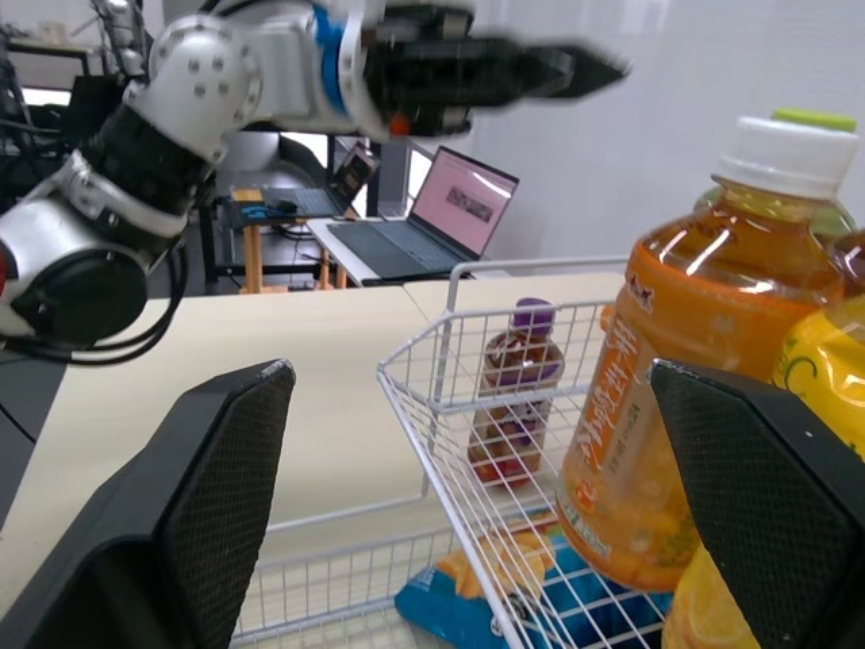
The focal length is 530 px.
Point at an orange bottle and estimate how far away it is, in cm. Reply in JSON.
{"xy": [719, 283], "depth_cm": 14.2}
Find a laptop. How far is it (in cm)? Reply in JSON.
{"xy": [464, 196], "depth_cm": 121.3}
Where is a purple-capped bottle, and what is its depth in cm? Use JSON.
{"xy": [523, 361], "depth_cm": 38.6}
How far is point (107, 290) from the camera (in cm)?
27.3
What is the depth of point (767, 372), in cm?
14.3
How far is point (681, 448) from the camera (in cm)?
9.4
